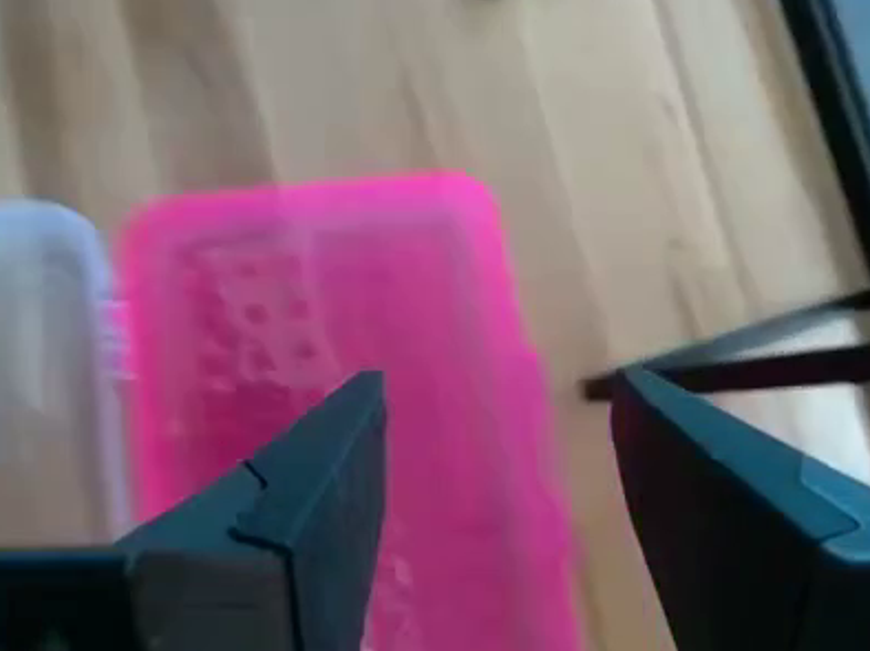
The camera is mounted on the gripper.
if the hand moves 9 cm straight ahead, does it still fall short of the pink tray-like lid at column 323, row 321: Yes.
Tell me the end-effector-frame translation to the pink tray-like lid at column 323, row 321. 5.8 cm to the left, then 5.9 cm down, then 15.9 cm forward.
